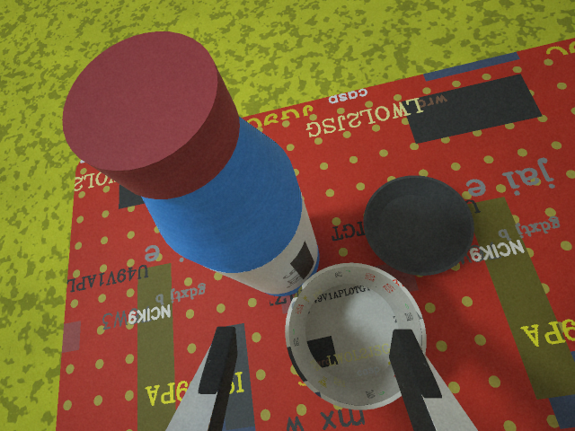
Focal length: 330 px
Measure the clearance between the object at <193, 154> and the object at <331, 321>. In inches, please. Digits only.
0.2
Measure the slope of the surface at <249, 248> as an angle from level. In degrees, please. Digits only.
71
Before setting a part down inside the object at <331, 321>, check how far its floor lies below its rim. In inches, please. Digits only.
1.5
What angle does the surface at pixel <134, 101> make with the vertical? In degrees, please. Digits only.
90
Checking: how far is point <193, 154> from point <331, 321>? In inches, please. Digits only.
5.6
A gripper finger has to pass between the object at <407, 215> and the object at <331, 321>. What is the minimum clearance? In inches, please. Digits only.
0.5
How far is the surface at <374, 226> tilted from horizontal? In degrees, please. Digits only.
43
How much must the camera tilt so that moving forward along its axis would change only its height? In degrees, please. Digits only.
21
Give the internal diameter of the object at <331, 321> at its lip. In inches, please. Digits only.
2.1
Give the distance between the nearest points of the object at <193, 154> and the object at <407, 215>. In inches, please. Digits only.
1.1
